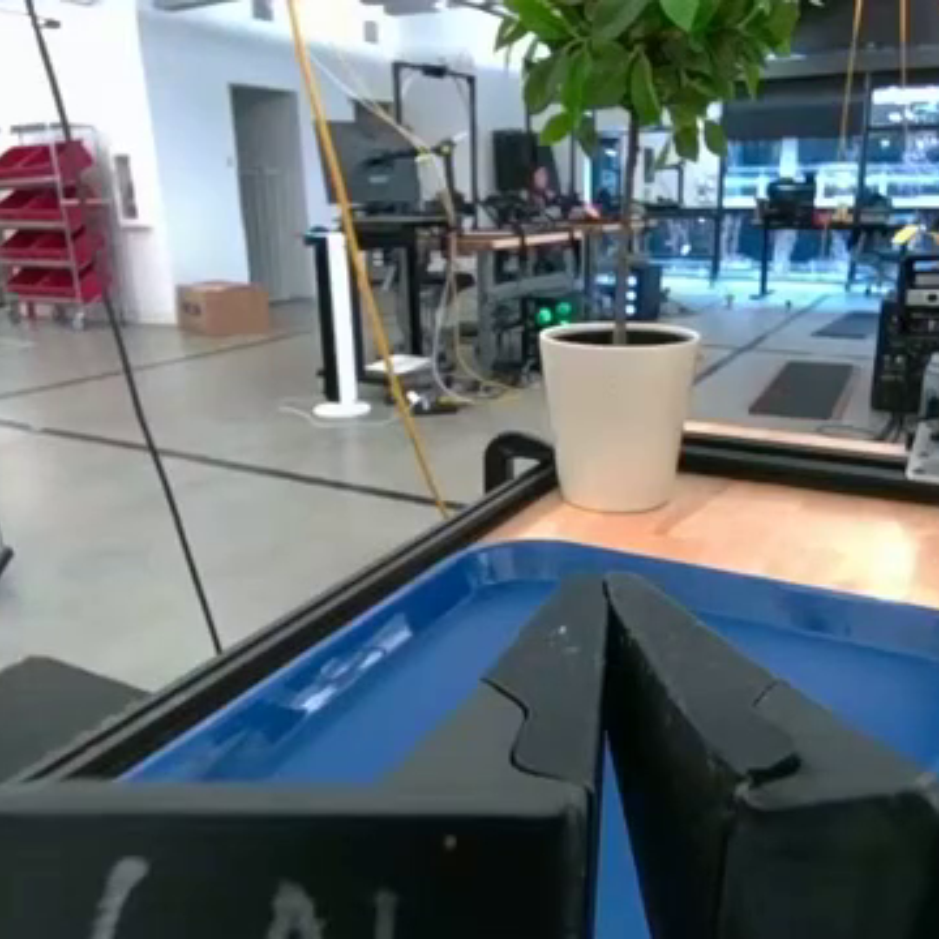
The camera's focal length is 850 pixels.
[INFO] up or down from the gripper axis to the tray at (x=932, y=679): down
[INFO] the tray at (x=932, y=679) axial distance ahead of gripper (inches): 11.2
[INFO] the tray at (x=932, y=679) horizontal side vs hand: right
